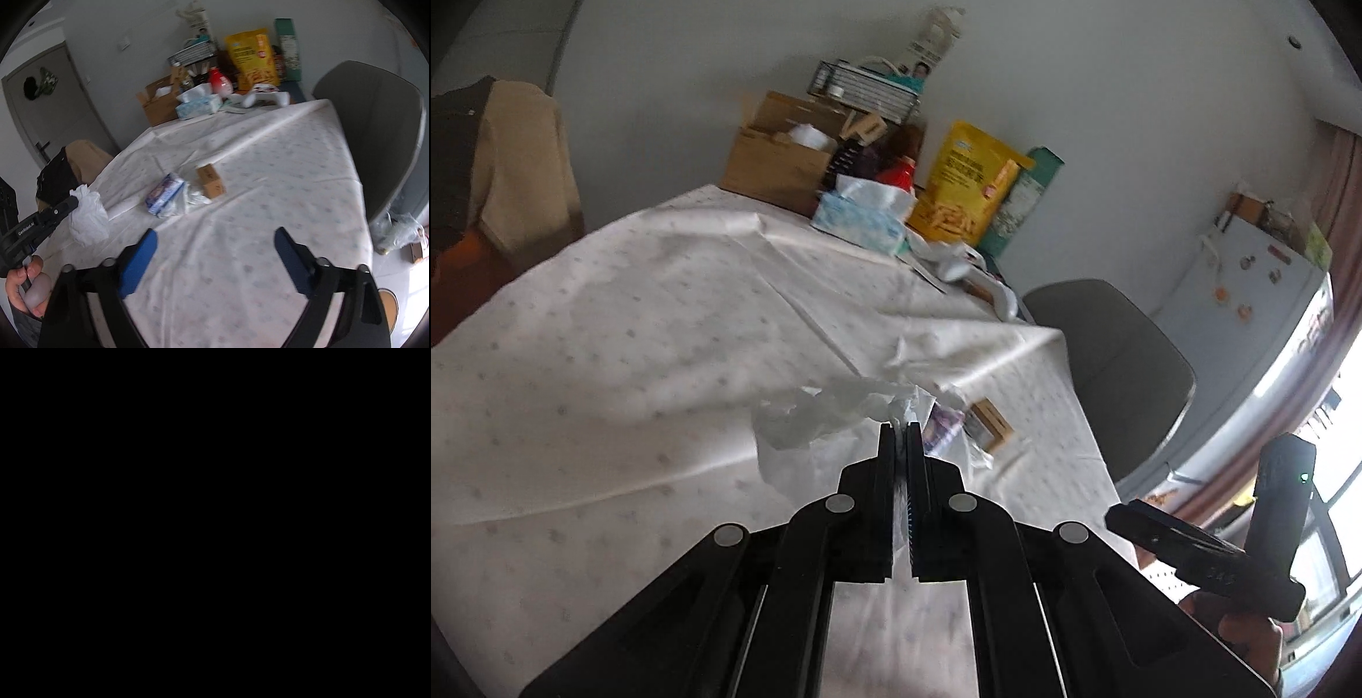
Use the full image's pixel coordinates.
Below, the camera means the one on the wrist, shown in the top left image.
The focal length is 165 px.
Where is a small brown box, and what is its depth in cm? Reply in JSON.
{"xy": [212, 181], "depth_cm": 23.4}
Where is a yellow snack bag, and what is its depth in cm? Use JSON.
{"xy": [253, 57], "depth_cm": 52.5}
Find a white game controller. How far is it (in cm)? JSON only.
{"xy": [265, 98], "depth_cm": 42.9}
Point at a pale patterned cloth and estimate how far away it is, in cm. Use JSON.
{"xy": [268, 161], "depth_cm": 27.5}
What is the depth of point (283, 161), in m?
0.263
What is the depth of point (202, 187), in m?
0.264
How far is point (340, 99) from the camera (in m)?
0.379
